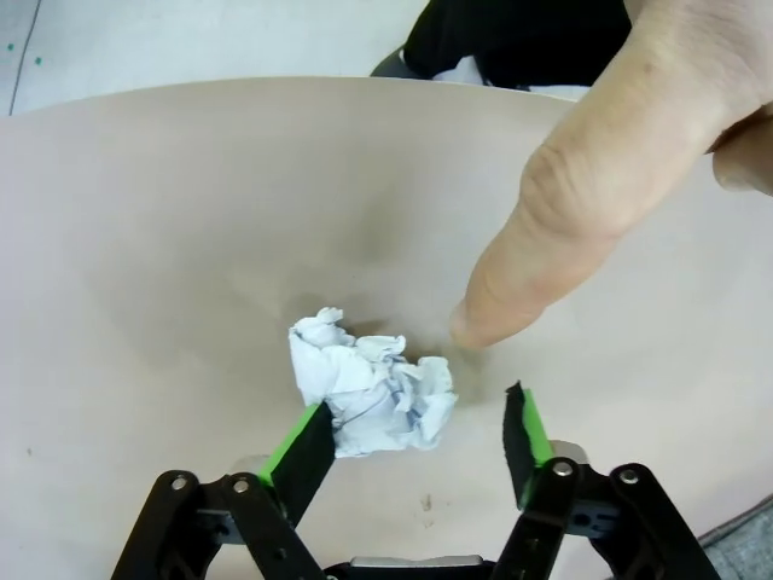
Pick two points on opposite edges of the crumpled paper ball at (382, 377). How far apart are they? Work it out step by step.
Physical span ≈ 5.3 cm
Edge pixels: (299, 387), (450, 369)
Span in pixels = √((450 − 299)² + (387 − 369)²) = 152 px
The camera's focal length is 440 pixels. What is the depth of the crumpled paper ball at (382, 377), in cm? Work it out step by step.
Depth = focal length × physical span ÷ span in pixels = 440 × 5.3 ÷ 152 = 15.3 cm
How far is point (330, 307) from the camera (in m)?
0.15
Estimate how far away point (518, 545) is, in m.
0.07
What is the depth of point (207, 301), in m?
0.14
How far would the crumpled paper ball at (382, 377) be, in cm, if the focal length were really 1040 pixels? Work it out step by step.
Depth = focal length × physical span ÷ span in pixels = 1040 × 5.3 ÷ 152 = 36.3 cm
